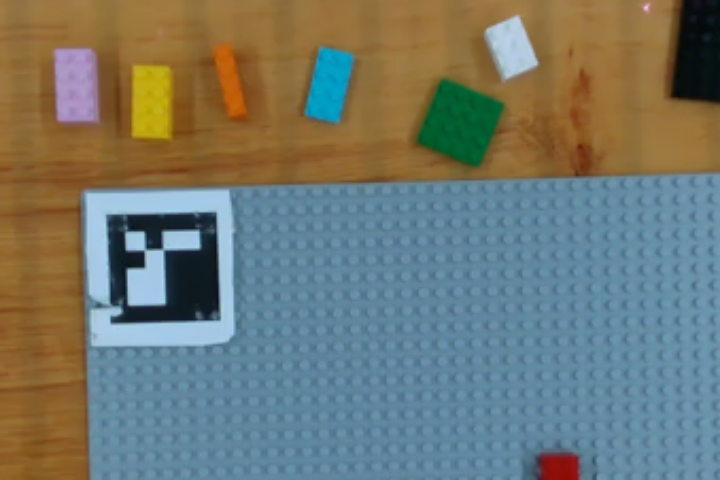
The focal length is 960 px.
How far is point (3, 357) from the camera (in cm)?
43.3
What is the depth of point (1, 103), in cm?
43.1
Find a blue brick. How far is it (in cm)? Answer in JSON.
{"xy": [334, 66], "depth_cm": 42.9}
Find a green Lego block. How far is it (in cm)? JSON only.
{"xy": [455, 130], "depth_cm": 43.2}
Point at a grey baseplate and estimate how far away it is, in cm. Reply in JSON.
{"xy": [489, 321], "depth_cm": 43.4}
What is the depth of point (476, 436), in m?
0.435
